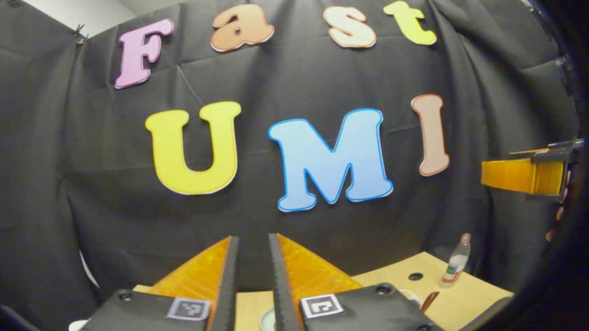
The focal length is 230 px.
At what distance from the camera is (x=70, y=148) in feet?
1.908

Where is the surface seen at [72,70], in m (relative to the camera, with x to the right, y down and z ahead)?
(-1.090, -0.518, 0.598)

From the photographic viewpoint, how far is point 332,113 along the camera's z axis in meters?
0.677

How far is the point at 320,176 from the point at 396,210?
305mm

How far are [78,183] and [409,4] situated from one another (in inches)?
65.72

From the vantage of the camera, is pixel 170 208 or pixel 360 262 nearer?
pixel 170 208

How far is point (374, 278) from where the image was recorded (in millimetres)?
706

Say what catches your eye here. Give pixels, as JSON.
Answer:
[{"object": "light wooden table", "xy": [464, 298]}, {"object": "small bottle", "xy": [456, 259]}]

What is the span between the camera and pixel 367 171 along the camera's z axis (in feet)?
2.232

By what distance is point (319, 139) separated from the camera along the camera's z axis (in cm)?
67.0

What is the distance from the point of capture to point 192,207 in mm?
660

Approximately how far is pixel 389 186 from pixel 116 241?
1020 millimetres

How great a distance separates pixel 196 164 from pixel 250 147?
191 mm

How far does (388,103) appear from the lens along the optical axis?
0.669 meters

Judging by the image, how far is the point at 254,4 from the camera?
0.689m

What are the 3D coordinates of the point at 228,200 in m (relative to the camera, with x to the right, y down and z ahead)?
(-0.200, 0.128, 0.672)
